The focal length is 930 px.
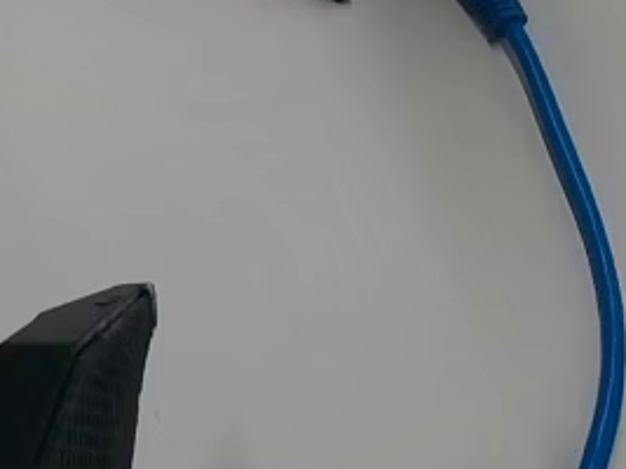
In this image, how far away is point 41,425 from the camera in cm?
6.9

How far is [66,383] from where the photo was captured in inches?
2.89

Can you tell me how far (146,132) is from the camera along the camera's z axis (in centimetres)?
21.7

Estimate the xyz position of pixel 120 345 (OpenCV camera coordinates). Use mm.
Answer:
(-18, 11, 87)

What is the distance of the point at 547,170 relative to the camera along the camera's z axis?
0.718 feet

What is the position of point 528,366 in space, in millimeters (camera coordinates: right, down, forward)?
(45, 28, 192)

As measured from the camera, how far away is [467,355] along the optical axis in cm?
19.3

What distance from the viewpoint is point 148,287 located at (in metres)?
0.102

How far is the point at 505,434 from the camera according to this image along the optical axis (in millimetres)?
183

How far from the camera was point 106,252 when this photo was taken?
201 millimetres

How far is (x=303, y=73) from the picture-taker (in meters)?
0.229

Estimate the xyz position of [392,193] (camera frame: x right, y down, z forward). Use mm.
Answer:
(18, -9, 212)
